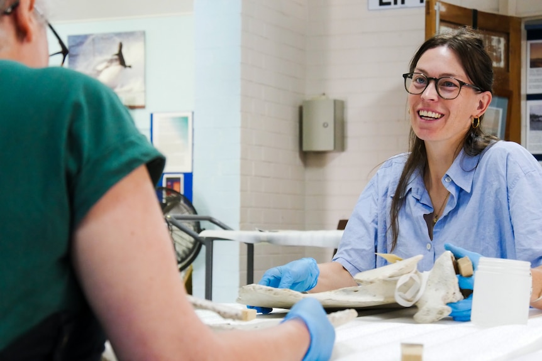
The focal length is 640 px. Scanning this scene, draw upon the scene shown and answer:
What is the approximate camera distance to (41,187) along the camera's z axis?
57 cm

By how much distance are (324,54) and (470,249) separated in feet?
12.2

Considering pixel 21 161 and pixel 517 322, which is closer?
pixel 21 161

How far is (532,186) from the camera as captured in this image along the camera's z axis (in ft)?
5.22

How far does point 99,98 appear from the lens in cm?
60

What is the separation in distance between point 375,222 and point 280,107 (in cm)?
318

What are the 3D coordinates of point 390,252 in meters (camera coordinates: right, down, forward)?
(0.33, 0.20, 1.77)

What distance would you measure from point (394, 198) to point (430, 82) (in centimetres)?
35

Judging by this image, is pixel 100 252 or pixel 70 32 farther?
pixel 70 32

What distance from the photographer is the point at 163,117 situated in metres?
6.34

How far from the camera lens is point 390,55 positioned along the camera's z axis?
495 centimetres

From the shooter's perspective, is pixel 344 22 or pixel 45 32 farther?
pixel 344 22

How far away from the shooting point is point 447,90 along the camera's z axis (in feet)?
6.02

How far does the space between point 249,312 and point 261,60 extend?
3875mm

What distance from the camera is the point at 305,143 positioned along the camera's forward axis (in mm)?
5070

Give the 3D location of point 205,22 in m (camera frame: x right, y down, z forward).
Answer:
(-0.48, -1.15, 4.64)

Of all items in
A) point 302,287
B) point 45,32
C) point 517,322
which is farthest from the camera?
point 302,287

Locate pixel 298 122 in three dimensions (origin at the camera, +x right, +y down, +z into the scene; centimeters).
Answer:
(23, -47, 515)

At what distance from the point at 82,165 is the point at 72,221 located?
53 millimetres

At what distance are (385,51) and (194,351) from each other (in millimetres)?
4627

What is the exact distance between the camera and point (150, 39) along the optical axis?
6.48 m

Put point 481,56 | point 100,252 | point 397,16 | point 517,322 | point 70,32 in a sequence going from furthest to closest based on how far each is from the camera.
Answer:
point 70,32 → point 397,16 → point 481,56 → point 517,322 → point 100,252

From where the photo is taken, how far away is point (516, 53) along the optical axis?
469 cm
